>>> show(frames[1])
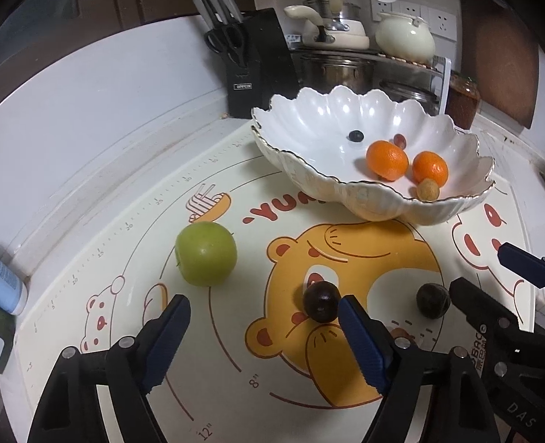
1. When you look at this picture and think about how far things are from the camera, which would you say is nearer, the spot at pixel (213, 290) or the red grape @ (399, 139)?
spot at pixel (213, 290)
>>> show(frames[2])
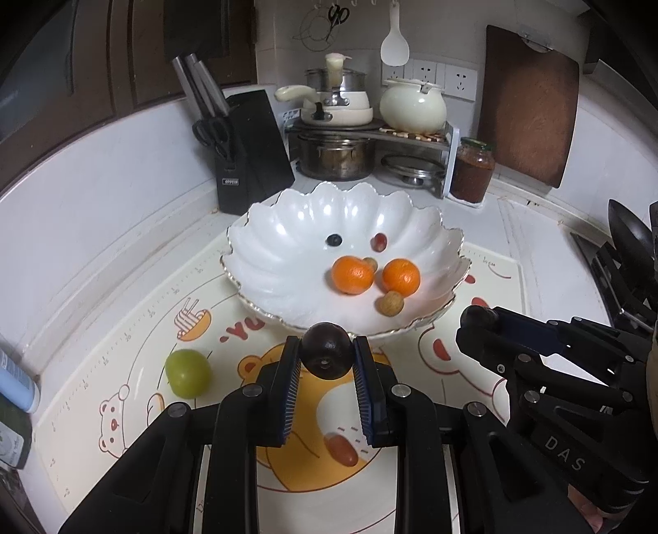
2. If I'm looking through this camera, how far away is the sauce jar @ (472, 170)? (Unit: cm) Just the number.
45.1
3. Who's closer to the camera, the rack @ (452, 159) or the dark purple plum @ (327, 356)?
dark purple plum
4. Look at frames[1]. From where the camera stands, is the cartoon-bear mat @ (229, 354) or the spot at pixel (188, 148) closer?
cartoon-bear mat @ (229, 354)
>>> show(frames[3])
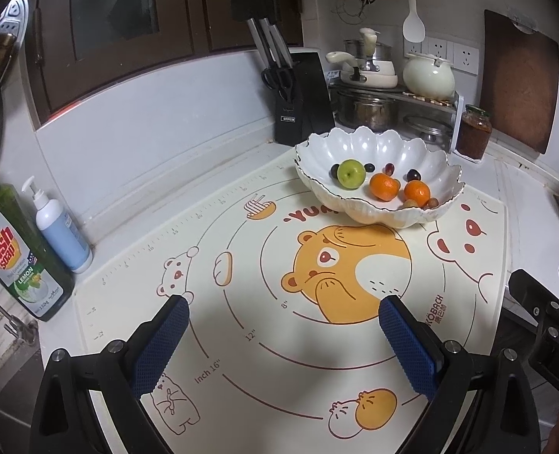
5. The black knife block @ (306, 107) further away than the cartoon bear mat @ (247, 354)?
yes
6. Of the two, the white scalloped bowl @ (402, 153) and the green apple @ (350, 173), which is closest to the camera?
green apple
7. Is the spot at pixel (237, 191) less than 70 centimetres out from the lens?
yes
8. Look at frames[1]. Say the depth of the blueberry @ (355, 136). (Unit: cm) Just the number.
28.8
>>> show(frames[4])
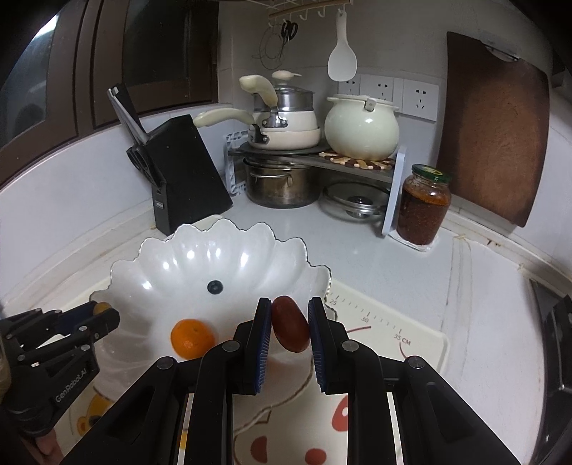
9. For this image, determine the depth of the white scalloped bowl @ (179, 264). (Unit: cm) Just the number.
29.7
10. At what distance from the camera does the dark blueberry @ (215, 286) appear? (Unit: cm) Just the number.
28.0
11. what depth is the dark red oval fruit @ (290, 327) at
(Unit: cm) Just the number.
10.8
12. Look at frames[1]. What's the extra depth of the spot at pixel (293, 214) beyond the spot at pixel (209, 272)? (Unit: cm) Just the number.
7.0
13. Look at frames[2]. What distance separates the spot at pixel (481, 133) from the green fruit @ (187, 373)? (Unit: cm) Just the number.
75.0
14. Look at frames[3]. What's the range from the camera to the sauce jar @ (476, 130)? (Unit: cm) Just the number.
42.7
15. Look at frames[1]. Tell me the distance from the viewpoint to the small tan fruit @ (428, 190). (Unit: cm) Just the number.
18.2
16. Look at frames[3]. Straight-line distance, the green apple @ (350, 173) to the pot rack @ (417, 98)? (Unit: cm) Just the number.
37.5
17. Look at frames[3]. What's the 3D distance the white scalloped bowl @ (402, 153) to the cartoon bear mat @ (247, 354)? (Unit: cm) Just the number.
45.2
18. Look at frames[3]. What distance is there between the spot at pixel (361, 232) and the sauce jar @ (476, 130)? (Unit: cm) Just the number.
49.4
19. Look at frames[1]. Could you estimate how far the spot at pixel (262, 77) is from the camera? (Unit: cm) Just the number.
35.1
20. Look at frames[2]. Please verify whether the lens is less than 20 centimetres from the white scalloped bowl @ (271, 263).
no
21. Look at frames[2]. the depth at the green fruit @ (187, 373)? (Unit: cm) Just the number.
18.7
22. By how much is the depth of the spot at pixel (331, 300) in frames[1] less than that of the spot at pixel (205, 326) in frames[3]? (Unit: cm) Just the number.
10.6
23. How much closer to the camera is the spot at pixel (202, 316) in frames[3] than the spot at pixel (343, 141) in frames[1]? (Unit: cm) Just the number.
5.1
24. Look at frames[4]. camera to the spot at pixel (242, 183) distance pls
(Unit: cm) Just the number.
57.2
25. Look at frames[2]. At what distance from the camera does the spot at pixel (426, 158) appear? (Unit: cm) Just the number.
60.3
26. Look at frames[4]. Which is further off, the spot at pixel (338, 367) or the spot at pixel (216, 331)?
spot at pixel (216, 331)
